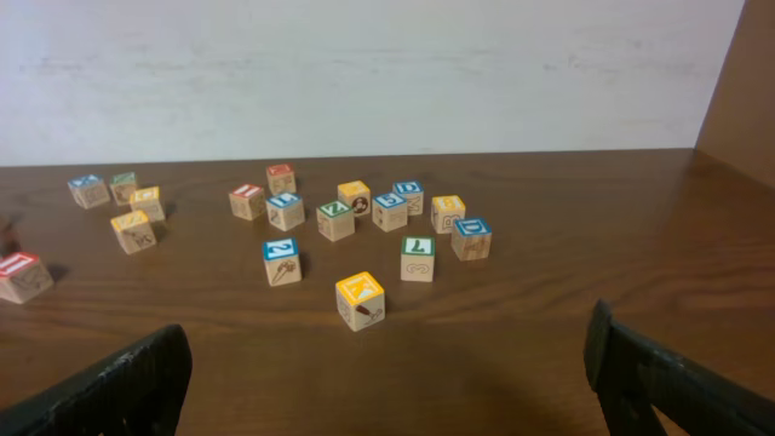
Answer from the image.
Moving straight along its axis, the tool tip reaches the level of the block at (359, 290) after 186 millimetres.
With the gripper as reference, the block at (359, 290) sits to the left.
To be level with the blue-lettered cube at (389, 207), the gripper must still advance 317 millimetres.
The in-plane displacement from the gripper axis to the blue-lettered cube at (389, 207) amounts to 4 millimetres to the right and 96 millimetres down.
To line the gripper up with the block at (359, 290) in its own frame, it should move 21 millimetres to the left and 110 millimetres down.
